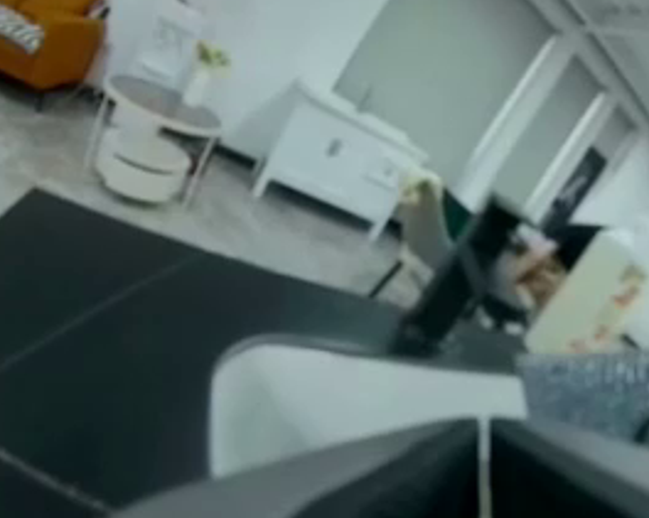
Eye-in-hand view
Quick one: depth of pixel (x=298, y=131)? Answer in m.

It's roughly 2.422 m from the lens.

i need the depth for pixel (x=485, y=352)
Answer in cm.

It's 43.6 cm away.

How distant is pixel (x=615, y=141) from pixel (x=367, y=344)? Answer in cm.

They're about 464.6 cm apart.

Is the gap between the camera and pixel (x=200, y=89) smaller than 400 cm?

Yes

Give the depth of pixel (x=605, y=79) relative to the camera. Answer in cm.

278.2 cm from the camera.

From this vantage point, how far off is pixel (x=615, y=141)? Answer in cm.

Roughly 328.5 cm.

